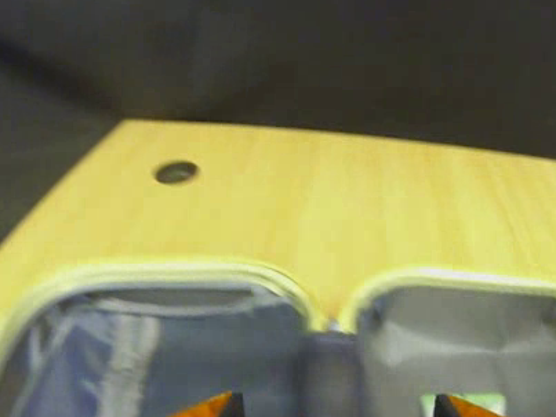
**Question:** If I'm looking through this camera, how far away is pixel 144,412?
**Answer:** about 10.1 in

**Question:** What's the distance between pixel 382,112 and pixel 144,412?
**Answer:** about 19.5 in

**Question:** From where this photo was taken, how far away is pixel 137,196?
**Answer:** about 20.7 in

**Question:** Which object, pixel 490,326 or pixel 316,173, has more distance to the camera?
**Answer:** pixel 316,173

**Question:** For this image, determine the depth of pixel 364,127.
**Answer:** about 23.6 in

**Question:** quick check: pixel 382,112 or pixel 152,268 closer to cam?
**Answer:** pixel 152,268

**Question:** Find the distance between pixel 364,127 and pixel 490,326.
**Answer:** about 15.3 in

